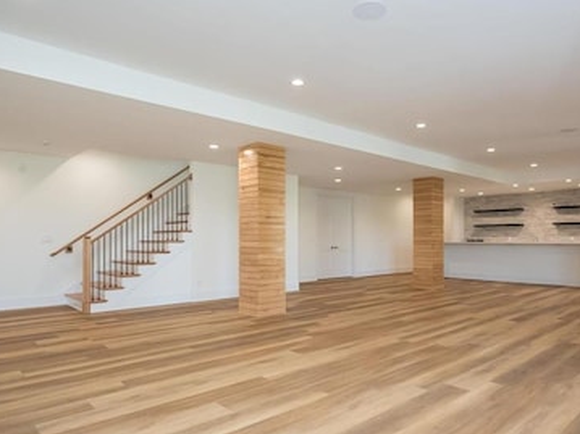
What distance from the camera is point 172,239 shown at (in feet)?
26.8

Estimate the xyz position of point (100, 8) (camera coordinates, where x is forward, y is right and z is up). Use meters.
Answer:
(3.36, -1.36, 1.52)

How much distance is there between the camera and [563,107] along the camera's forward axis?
16.9 ft

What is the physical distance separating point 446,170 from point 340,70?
507 cm

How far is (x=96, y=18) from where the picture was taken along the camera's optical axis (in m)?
3.51

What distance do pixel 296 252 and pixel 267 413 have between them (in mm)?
6330

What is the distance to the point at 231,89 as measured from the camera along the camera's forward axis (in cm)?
498

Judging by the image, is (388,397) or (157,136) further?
(157,136)

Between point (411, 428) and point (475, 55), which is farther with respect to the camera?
point (475, 55)

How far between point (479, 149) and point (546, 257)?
3830mm

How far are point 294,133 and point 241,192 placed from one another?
1394mm

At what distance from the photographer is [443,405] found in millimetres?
2746

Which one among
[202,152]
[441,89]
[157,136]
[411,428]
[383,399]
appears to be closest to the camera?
[411,428]

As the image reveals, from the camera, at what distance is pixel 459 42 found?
3.59 meters

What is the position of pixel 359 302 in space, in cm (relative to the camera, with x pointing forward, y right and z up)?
(750, 127, -154)

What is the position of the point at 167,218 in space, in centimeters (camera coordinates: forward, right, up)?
(870, -237, -5)

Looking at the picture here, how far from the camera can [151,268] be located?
754 centimetres

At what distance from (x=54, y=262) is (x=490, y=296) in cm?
799

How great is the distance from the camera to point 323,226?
11989 millimetres

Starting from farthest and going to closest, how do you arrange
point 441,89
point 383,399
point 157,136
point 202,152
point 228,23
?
point 202,152
point 157,136
point 441,89
point 228,23
point 383,399

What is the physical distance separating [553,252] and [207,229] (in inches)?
308

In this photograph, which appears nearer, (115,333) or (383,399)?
(383,399)

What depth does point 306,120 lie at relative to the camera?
19.7 feet
